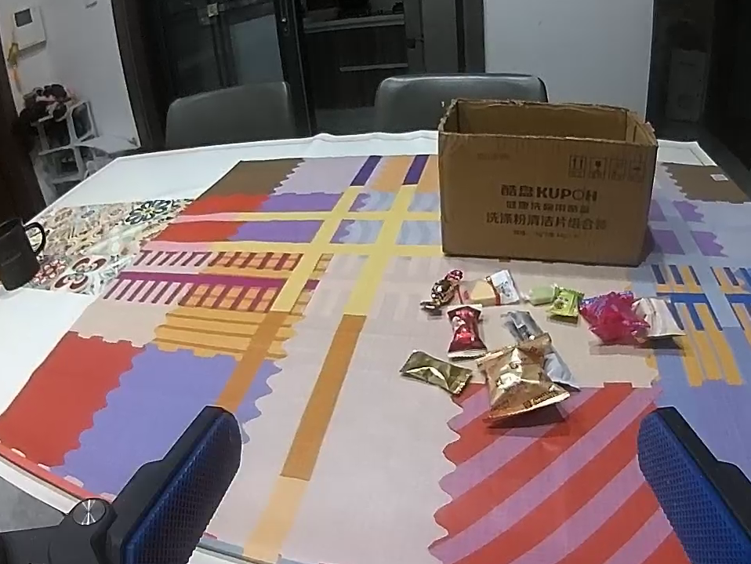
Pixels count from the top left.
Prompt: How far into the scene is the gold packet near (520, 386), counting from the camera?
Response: 35.5 cm

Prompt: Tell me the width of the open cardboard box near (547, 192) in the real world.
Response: 22.9 cm

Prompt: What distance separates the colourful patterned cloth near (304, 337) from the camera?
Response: 46.2 cm

